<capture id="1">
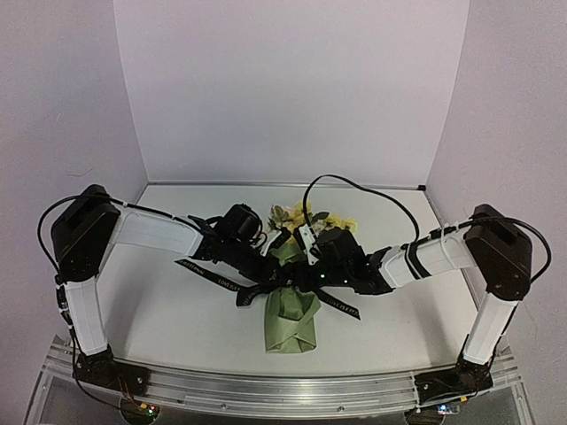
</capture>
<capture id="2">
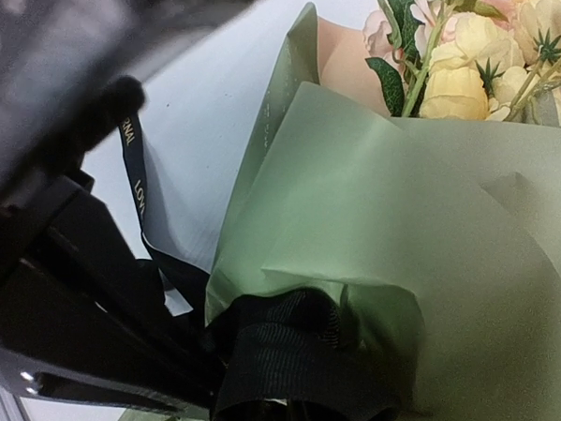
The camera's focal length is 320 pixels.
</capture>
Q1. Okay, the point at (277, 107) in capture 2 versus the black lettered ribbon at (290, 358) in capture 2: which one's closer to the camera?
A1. I'd say the black lettered ribbon at (290, 358) in capture 2.

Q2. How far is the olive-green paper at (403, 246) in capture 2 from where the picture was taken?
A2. It's roughly 0.064 m from the lens.

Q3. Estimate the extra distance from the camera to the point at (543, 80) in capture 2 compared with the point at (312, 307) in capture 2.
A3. 0.022 m farther.

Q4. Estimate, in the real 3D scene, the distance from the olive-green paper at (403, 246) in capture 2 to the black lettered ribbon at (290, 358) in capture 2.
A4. It's about 0.036 m.

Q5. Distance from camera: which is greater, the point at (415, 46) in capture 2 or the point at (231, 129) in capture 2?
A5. the point at (231, 129) in capture 2

